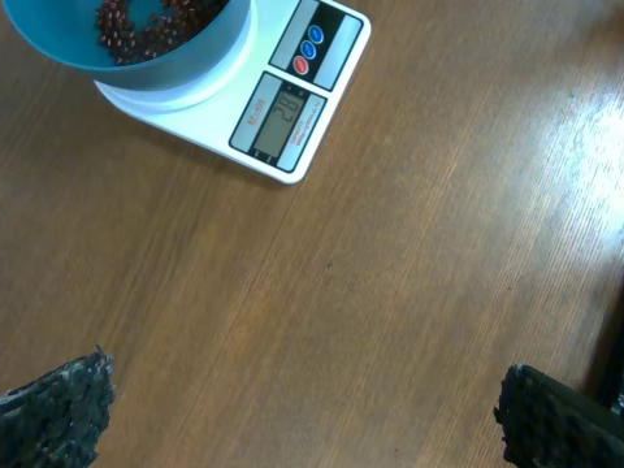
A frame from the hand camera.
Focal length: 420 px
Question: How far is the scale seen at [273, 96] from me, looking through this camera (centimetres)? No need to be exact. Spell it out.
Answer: Thirty-three centimetres

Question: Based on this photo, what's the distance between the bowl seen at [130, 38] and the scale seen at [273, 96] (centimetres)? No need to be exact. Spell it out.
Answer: Twelve centimetres

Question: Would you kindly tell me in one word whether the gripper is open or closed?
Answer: Open

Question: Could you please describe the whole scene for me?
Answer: A white digital kitchen scale sits on a brown wooden surface, with a blue bowl of small dark red pieces resting on it. Two dark, rough-looking gripper fingers reach in from the lower corners, and bright light reflects off the surface on the right.

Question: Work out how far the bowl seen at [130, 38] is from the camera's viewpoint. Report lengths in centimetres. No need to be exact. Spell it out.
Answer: Thirty-three centimetres

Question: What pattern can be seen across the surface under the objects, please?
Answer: Streaky wood grain

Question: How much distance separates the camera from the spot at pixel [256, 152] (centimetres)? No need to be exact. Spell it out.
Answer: Thirty-three centimetres

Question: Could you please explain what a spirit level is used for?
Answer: A spirit level is used to check whether a surface is perfectly horizontal or vertical.

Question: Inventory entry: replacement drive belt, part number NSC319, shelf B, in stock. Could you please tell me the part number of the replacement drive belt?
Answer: NSC319

